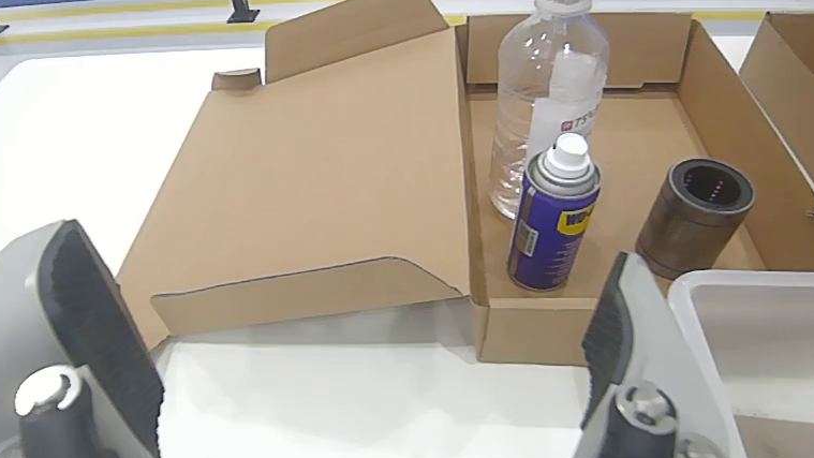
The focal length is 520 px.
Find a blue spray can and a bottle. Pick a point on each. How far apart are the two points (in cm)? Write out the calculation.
Blue spray can: pixel (561, 183), depth ≈ 28.9 cm
Bottle: pixel (551, 62), depth ≈ 30.0 cm
Gap in the image plane ≈ 7.2 cm
Depth gap = 30.0 − 28.9 = 1.1 cm
Distance = √(gap in the image plane² + depth gap²) = √(7.2² + 1.1²) = 7.3 cm
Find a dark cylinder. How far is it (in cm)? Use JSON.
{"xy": [670, 235], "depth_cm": 32.9}
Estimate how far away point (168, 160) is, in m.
0.499
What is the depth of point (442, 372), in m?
0.327
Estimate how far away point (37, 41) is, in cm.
262.5
